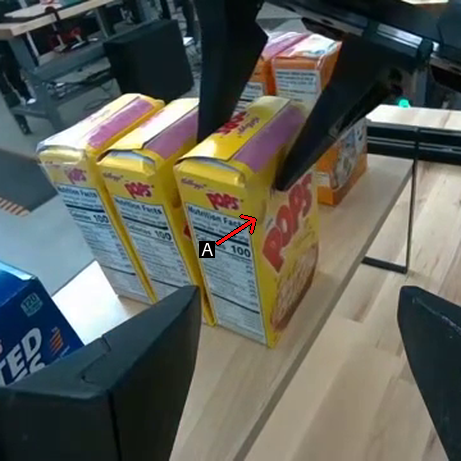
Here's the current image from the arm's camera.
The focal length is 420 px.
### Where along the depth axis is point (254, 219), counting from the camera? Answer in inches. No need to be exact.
approximately 8 inches

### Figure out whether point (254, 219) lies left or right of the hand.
left

